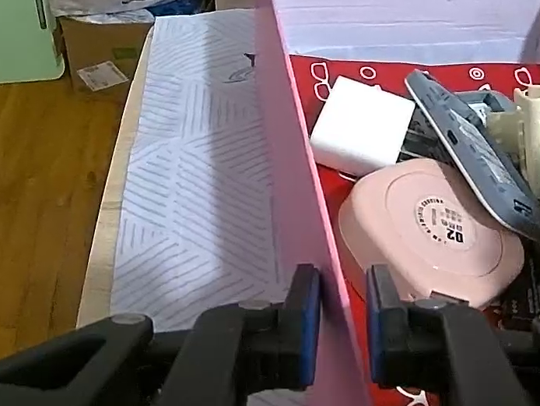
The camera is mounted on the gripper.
Question: If we cropped this photo down to only its left half, would the white charger still be in it?
Answer: No

Question: If the white charger were pushed a little toward the left edge of the frame, would it get farther from the centre?
Answer: No

